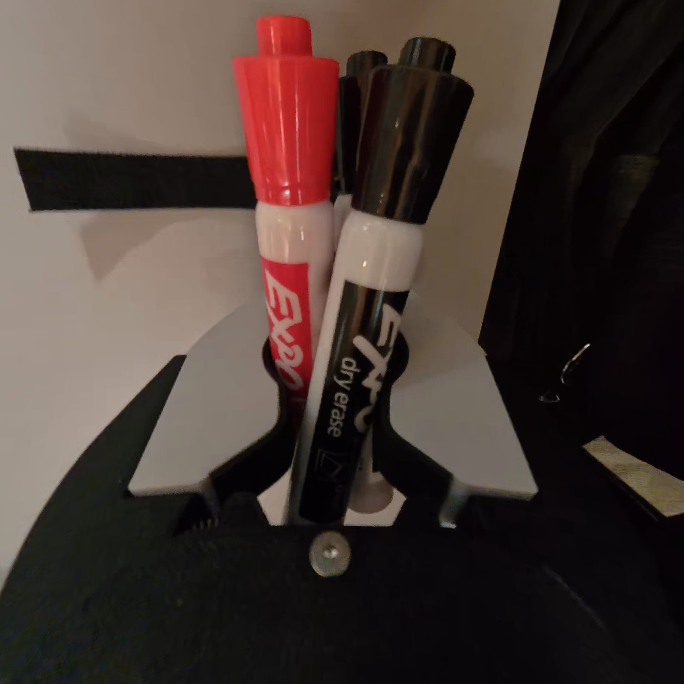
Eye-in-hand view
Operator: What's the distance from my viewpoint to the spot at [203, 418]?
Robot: 7.7 cm.
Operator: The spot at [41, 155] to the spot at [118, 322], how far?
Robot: 7.2 cm.
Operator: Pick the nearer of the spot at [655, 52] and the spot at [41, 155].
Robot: The spot at [41, 155].
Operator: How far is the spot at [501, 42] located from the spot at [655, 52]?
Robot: 13.8 cm.
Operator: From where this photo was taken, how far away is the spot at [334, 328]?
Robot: 7.3 cm.
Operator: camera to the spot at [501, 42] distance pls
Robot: 13.7 cm.
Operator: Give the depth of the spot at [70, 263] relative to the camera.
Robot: 14.7 cm.
